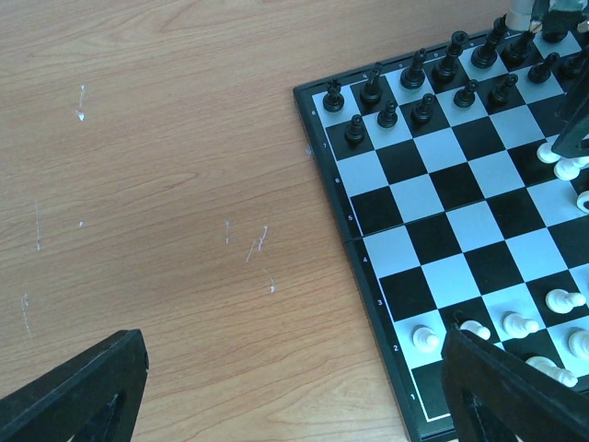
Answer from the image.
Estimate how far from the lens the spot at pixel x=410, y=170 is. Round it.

28 cm.

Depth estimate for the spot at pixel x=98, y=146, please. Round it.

Maybe 33 cm.

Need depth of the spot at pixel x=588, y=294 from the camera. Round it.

About 24 cm.

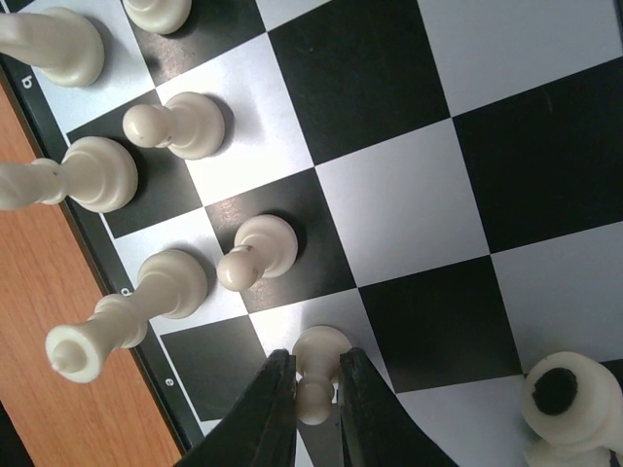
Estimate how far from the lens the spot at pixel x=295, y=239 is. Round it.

9 cm.

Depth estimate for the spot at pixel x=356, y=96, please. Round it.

Maybe 8 cm.

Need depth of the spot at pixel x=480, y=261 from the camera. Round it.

About 9 cm.

